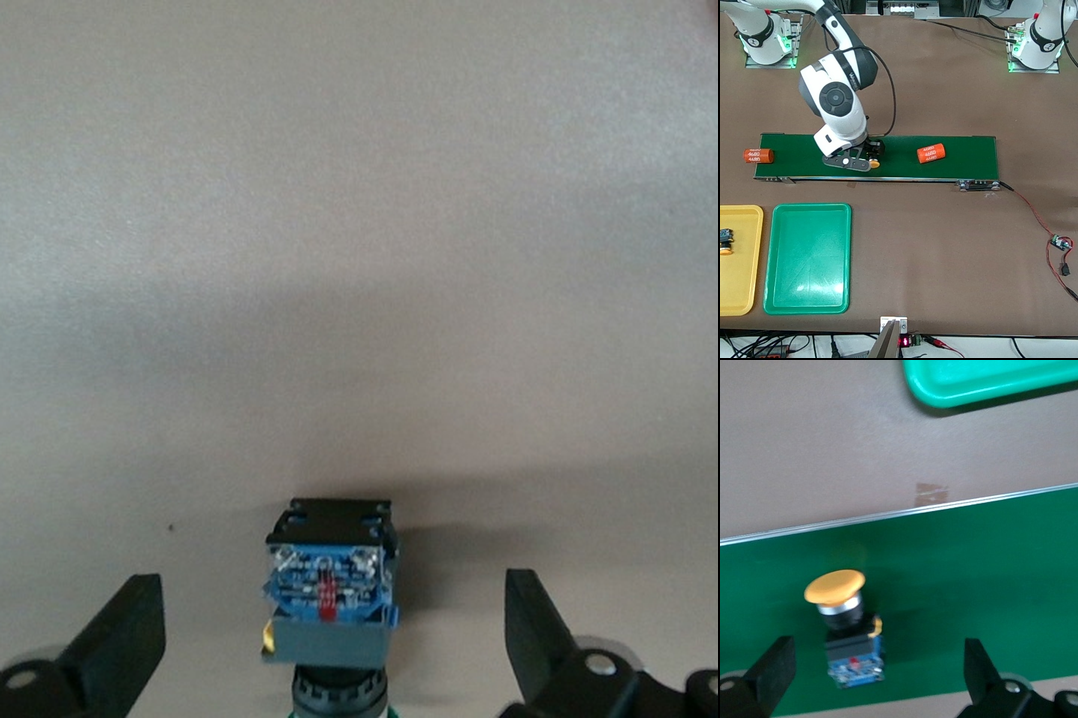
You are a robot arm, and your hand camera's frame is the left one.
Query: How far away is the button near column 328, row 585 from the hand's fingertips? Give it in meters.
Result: 0.005 m
